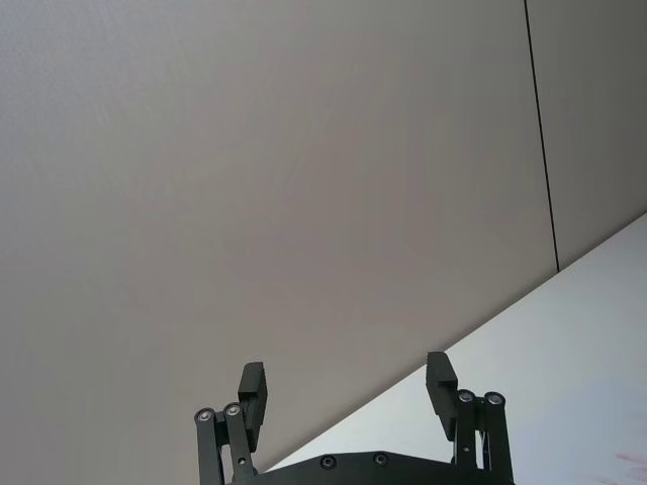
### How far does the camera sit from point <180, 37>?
Around 301 mm

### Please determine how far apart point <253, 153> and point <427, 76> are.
Around 213 mm

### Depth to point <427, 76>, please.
Around 421 mm

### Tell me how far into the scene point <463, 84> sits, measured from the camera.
Around 447 mm

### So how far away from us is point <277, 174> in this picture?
Around 352 mm

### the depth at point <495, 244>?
Around 506 mm

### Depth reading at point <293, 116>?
Around 353 mm

